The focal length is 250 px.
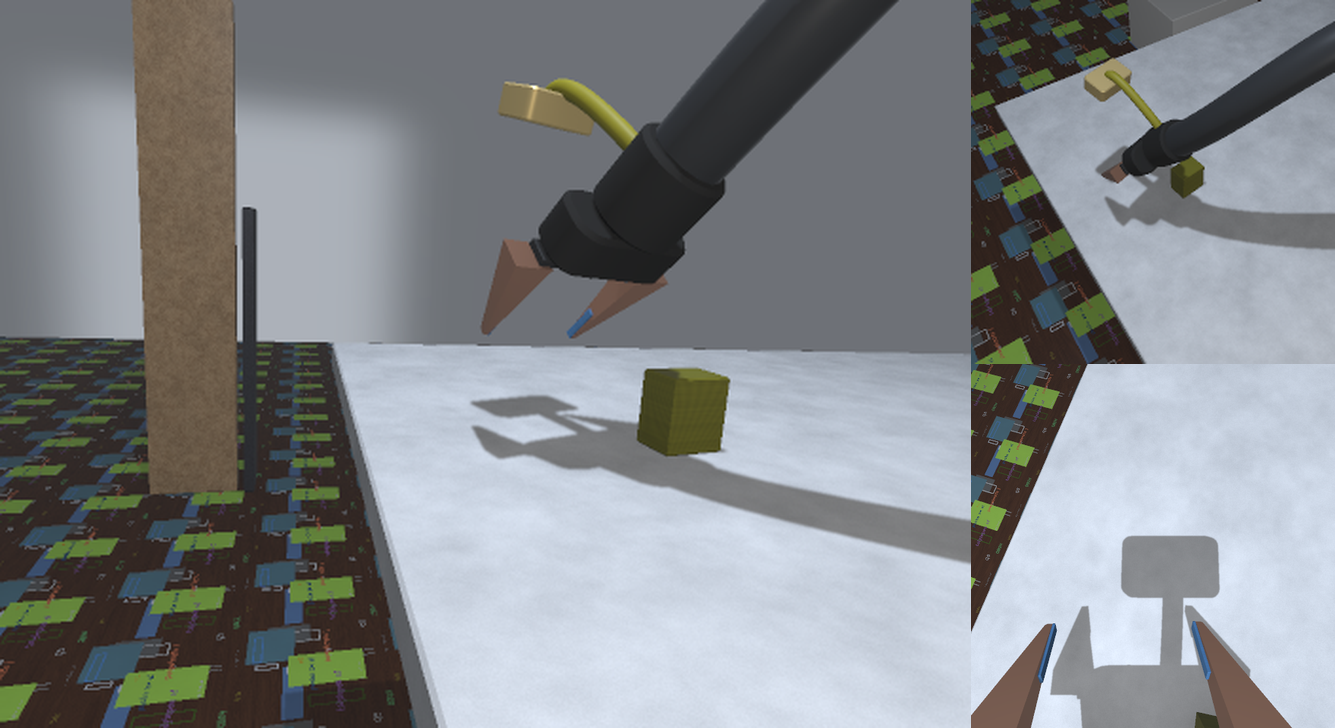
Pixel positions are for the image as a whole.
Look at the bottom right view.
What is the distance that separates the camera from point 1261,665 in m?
0.211

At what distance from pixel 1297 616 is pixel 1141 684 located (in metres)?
0.142

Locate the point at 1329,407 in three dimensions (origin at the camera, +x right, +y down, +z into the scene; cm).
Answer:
(17.3, -13.8, 26.6)

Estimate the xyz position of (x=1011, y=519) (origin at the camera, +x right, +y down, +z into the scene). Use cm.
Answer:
(-57.3, -10.9, 95.8)

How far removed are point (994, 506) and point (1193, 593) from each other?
1032mm

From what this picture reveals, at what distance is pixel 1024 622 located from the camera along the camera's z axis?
20.7 centimetres

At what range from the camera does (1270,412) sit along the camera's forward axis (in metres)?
0.262

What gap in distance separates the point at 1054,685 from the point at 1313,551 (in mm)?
250

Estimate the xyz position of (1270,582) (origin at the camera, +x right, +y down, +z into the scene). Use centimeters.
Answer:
(10.0, 3.2, 22.6)

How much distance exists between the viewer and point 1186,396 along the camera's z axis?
262mm

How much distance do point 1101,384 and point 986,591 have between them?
0.925 m

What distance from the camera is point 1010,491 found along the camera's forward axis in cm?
98.1

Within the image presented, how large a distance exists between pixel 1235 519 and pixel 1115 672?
0.558ft

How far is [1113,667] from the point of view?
0.670ft

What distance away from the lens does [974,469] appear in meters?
0.994

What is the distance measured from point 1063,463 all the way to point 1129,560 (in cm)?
11.8

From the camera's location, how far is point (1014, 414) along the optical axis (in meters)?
1.058

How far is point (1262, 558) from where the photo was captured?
0.754 feet
